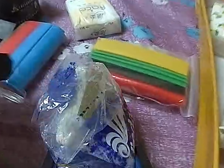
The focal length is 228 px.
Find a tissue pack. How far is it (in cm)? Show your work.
Position in the image: (93, 15)
Endpoints: (70, 20), (116, 11)
Size in pixels = √((116 - 70)² + (20 - 11)²) = 47 px
Actual size ≈ 4.9 cm
Depth = focal length · actual size / size in pixels = 228 · 4.9 / 47 = 23.8 cm
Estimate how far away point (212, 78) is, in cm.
12.9
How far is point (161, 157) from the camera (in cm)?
14.1
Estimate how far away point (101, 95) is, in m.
0.119
